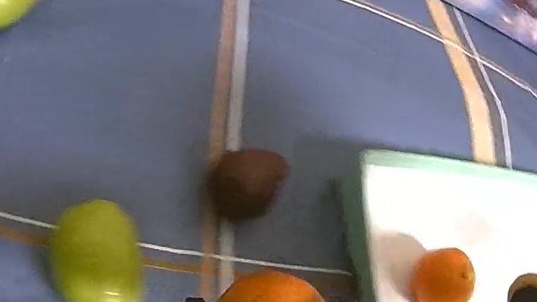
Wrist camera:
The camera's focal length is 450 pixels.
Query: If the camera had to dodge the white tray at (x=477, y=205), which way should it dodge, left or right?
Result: left
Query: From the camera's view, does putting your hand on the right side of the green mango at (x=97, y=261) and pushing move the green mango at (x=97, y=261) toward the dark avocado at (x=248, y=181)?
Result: no
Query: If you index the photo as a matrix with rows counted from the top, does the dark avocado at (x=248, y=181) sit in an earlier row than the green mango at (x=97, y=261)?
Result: yes
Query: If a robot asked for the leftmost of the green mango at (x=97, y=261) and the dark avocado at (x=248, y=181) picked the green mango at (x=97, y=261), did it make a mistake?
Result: no
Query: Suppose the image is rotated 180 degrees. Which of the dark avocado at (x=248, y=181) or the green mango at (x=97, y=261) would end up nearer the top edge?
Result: the green mango
